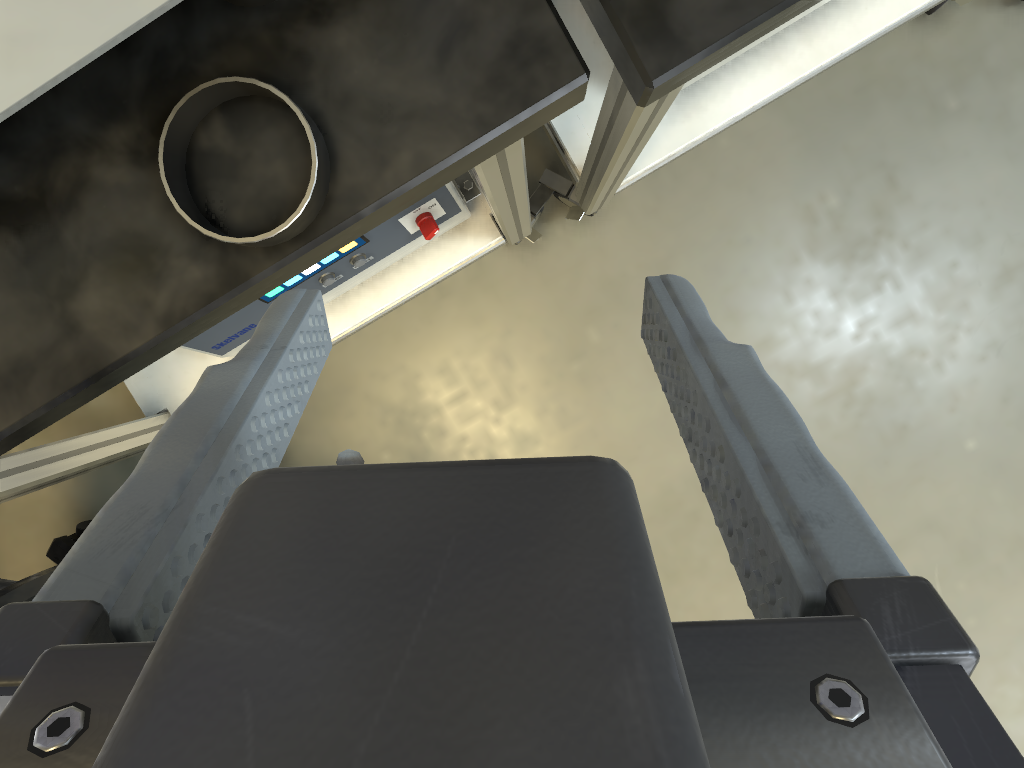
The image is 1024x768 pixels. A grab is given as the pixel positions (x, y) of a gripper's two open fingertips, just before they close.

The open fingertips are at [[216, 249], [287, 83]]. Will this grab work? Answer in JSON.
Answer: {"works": true}

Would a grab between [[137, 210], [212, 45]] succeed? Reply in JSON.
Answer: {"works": false, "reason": "slips"}

